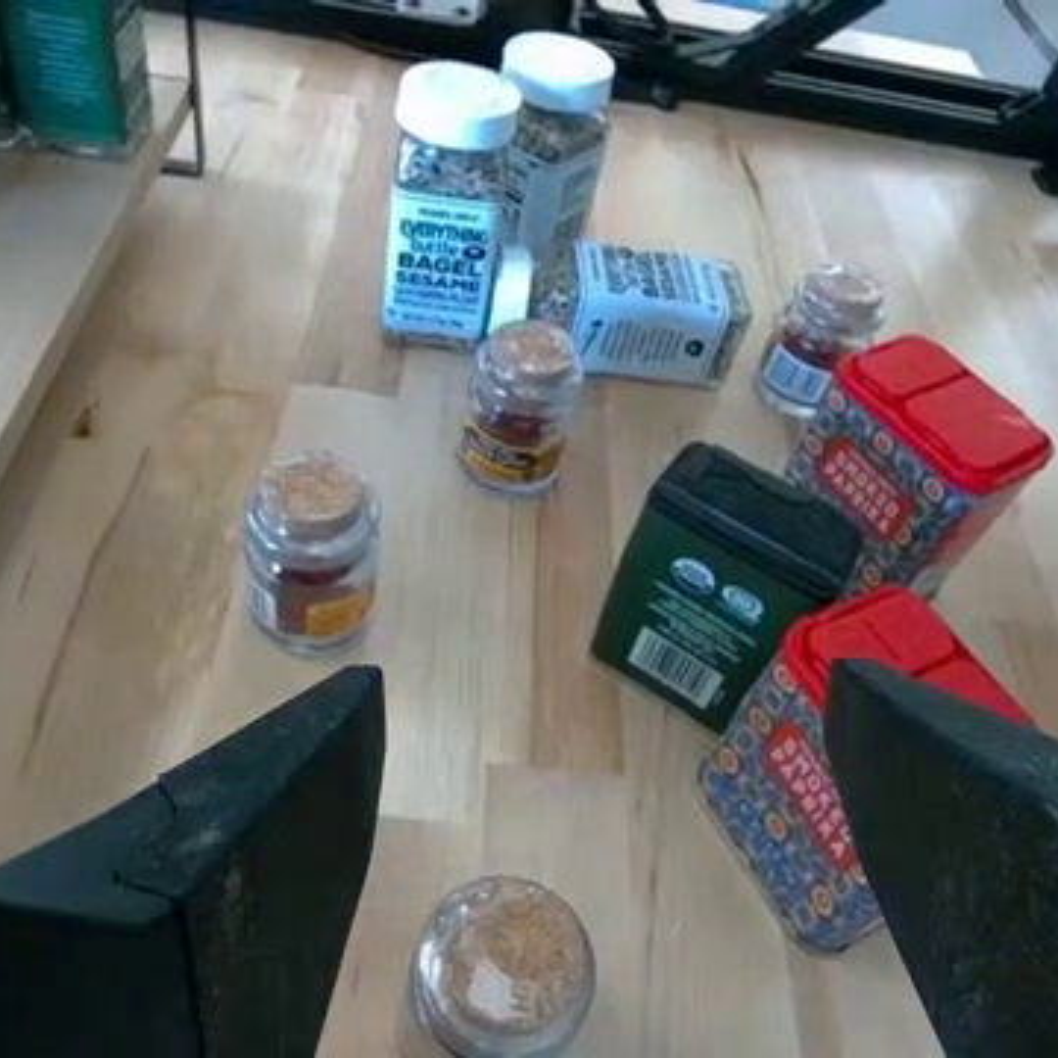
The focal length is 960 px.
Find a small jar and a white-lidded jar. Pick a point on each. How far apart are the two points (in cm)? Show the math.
Small jar: pixel (310, 518), depth ≈ 27.1 cm
White-lidded jar: pixel (459, 104), depth ≈ 34.3 cm
Offset across the image ≈ 15.6 cm
Depth offset = 34.3 - 27.1 = 7.2 cm
Straight-line distance = sqrt(offset across the image^2 + depth offset^2) = sqrt(15.6^2 + 7.2^2) = 17.2 cm
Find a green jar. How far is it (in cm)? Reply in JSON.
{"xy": [742, 553], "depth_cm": 26.2}
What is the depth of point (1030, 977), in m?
0.071
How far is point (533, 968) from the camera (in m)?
0.171
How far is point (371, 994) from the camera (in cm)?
24.5
